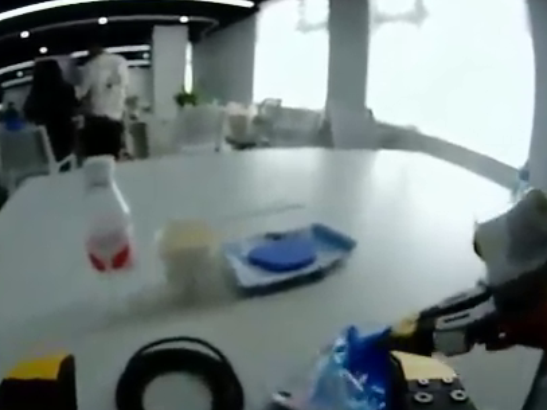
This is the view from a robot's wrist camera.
Q: Along the viewing direction, how far away is pixel column 98, row 277? Write numbers in words.
A: Thirty-two centimetres.
Q: From where the camera stands, is pixel column 89, row 18 or pixel column 225, row 344 closer?
A: Pixel column 225, row 344.
Q: What's the camera depth reading for pixel column 374, row 383? Write numbers in words.
A: Twenty centimetres.
Q: I'm wondering how far pixel column 374, row 383 is from pixel column 238, row 206. Write numbers in words.
A: Forty-six centimetres.
Q: I want to know how far pixel column 250, row 132 is from the camera. Write numbers in words.
A: Three hundred fifteen centimetres.
